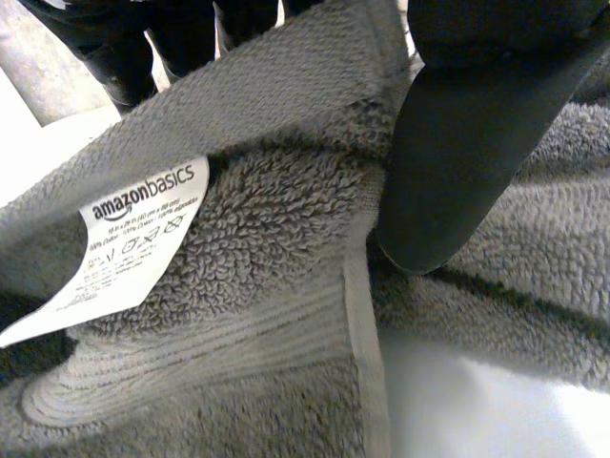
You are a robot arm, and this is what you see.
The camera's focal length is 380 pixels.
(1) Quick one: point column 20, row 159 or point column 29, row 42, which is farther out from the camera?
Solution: point column 29, row 42
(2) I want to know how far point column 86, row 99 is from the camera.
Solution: 64.9 centimetres
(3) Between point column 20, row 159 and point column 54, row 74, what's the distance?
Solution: 20.0 centimetres
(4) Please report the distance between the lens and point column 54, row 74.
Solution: 62.3 centimetres
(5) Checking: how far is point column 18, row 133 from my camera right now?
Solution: 59.6 centimetres
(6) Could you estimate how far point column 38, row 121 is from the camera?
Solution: 65.3 centimetres
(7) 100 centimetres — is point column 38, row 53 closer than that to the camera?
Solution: yes
